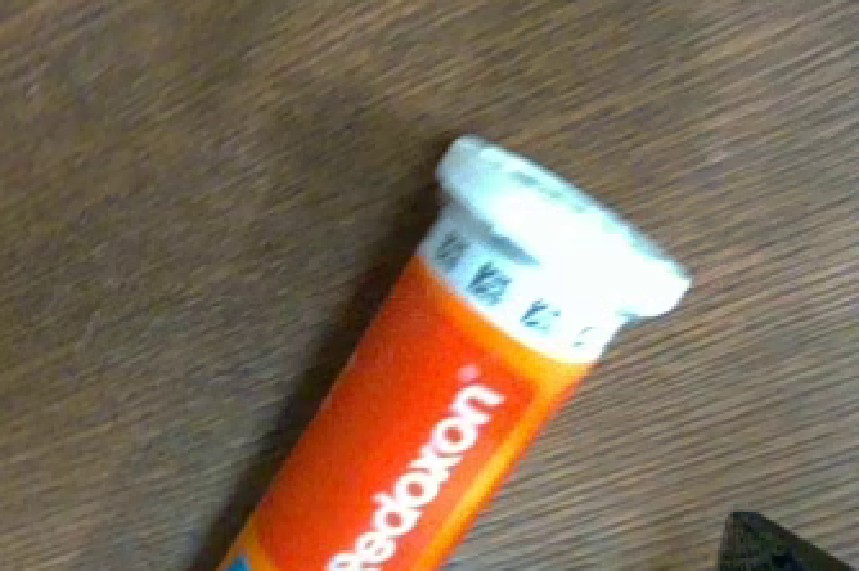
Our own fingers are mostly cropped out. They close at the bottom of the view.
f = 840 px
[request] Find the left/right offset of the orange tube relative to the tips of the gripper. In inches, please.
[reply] 0.7 right
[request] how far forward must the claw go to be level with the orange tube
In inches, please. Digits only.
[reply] 0.6
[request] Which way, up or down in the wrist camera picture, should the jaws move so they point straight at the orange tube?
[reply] up
